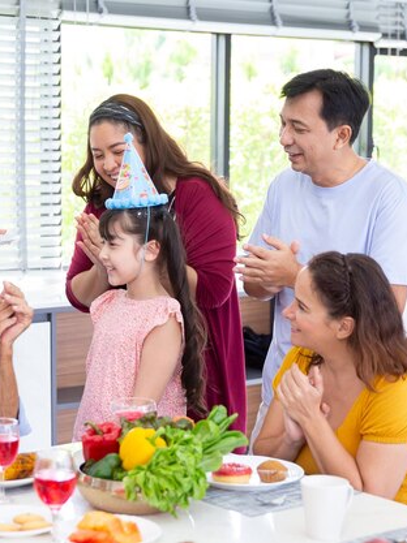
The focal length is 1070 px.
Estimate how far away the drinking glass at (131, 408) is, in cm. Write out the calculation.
Edge pixels: (112, 412), (156, 404)
Actual size: about 8.4 cm
Size in the image = sqrt((156 - 112)^2 + (412 - 404)^2) = 45 px
Distance = focal length * actual size / size in the image = 1070 * 8.4 / 45 = 199.7 cm
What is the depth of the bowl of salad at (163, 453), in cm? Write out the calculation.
Edge pixels: (81, 465), (242, 446)
Actual size: about 28.4 cm
Size in the image = sqrt((242 - 81)^2 + (465 - 446)^2) = 162 px
Distance = focal length * actual size / size in the image = 1070 * 28.4 / 162 = 187.6 cm
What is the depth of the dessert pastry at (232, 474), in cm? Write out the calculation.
Edge pixels: (213, 472), (251, 476)
Actual size: about 7.4 cm
Size in the image = sqrt((251 - 213)^2 + (476 - 472)^2) = 38 px
Distance = focal length * actual size / size in the image = 1070 * 7.4 / 38 = 208.4 cm
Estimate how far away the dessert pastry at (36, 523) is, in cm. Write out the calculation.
Edge pixels: (24, 522), (51, 522)
Actual size: about 4.5 cm
Size in the image = 51 - 24 = 27 px
Distance = focal length * actual size / size in the image = 1070 * 4.5 / 27 = 178.3 cm
